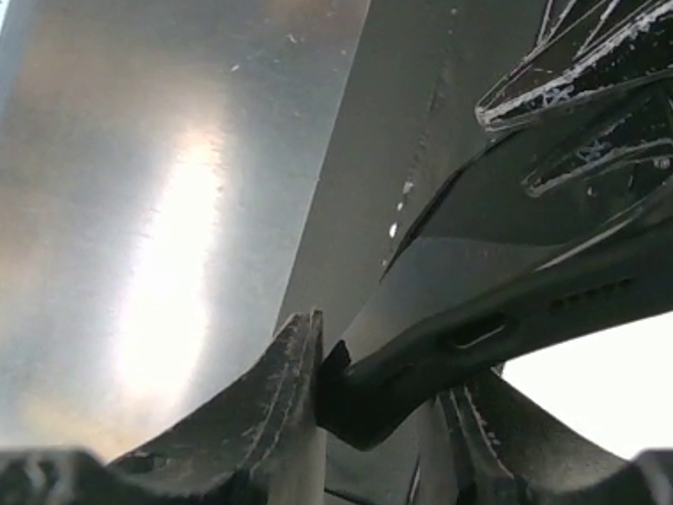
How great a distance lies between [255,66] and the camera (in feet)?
1.751

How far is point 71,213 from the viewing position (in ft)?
1.897

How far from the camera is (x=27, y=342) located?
1.903 ft

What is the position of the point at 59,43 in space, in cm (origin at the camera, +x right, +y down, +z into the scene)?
(-23.5, -17.8, 59.9)

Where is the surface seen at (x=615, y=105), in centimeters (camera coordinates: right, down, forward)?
(6.8, -3.6, 16.3)

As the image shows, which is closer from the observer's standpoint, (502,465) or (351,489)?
(502,465)

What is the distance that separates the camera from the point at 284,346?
122 mm

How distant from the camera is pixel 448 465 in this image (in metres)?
0.098

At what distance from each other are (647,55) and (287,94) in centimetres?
39.3

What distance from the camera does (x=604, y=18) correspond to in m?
0.171

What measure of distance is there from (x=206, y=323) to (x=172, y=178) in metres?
0.118

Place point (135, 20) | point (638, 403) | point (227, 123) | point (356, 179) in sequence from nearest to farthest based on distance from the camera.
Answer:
point (638, 403) < point (356, 179) < point (227, 123) < point (135, 20)

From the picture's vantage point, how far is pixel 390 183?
1.607ft

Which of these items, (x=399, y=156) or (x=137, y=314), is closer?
(x=399, y=156)

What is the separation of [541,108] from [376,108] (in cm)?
32.2

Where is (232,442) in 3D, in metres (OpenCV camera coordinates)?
(-0.012, 0.022, 0.083)

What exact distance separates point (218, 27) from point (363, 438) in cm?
48.3

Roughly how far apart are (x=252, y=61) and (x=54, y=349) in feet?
0.922

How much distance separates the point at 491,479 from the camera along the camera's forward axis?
0.218 ft

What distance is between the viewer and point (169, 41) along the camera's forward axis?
0.562m

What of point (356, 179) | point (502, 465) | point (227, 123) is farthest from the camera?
point (227, 123)

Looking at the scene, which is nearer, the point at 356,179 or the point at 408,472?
the point at 408,472
